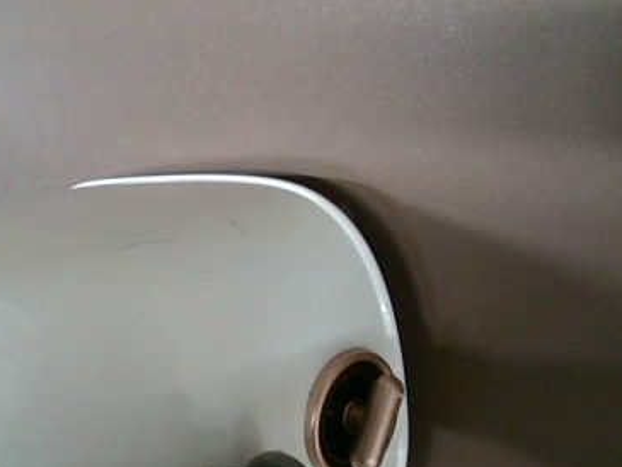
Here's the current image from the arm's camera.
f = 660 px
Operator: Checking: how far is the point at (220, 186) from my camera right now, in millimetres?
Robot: around 238 millimetres
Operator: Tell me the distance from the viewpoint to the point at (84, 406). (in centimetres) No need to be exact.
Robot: around 14 centimetres
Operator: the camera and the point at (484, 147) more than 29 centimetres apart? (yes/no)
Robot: no
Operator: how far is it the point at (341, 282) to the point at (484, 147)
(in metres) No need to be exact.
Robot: around 0.06 metres
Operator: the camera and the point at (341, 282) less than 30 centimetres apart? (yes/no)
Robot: yes
